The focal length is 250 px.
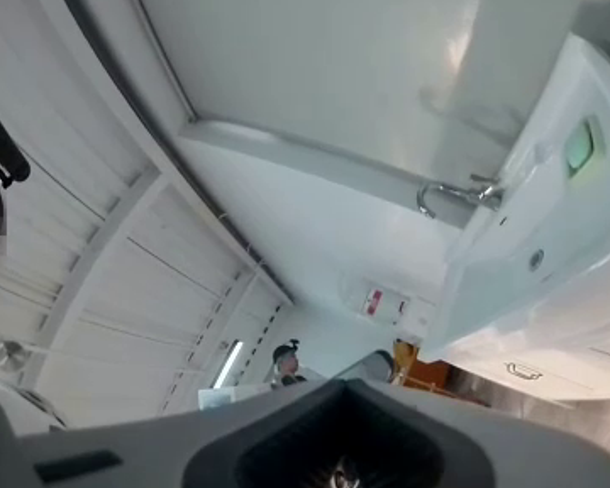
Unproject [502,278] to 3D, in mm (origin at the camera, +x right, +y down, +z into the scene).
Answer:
(688, 119, 731)

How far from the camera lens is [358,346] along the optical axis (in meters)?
4.163

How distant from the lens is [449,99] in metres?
0.674

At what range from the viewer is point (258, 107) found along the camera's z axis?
4.037 ft

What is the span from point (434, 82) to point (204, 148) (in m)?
1.389

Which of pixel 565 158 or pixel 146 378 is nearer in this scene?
pixel 565 158

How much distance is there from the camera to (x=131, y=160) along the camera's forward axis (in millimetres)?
1688

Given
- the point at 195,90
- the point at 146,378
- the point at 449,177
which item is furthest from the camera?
the point at 146,378

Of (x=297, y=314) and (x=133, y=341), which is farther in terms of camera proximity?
(x=297, y=314)

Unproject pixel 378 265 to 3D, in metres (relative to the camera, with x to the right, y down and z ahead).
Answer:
(0.506, 0.146, 1.698)

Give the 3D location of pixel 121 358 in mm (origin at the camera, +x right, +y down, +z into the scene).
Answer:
(-1815, 1071, 2131)

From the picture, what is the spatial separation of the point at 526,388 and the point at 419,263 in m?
0.845

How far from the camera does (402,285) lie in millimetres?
1779

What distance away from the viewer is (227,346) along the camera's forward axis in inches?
149.03

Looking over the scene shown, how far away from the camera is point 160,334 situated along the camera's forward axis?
254.4 centimetres

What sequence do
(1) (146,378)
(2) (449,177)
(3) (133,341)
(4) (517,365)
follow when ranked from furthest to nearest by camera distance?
1. (1) (146,378)
2. (3) (133,341)
3. (2) (449,177)
4. (4) (517,365)

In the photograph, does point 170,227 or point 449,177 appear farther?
point 170,227

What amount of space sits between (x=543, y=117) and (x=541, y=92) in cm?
13.5

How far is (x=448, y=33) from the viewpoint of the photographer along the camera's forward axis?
516 mm

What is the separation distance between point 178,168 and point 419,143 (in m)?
1.744

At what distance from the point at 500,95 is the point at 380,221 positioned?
2.527ft

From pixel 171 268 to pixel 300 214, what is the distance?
5.100 feet

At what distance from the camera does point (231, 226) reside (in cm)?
277.9
